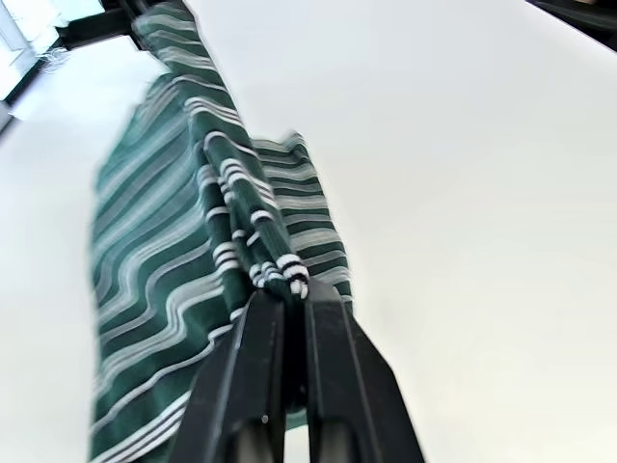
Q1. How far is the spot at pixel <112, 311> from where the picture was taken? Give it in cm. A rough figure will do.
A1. 17cm

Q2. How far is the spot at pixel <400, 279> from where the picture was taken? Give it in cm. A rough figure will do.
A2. 19cm

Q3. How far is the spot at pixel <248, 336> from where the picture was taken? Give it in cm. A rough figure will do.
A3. 6cm

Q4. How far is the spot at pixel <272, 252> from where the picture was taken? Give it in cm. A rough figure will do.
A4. 8cm

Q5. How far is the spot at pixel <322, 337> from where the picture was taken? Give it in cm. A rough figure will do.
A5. 6cm

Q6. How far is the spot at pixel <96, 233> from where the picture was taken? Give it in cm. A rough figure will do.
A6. 22cm

